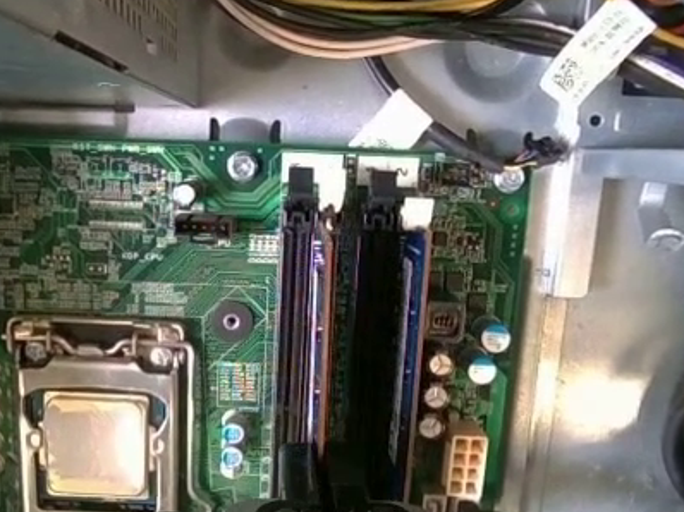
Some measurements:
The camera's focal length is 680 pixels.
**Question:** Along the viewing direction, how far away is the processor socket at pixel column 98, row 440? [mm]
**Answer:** Maybe 187 mm.

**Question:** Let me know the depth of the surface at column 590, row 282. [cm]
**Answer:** About 21.5 cm.

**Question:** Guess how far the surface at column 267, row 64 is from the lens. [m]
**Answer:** 0.189 m from the camera.

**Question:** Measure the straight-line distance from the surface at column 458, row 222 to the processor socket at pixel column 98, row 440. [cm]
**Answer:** I get 11.9 cm.

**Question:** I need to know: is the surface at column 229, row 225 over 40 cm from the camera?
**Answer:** no

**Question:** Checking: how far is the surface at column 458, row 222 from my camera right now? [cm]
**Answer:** Depth: 19.2 cm.

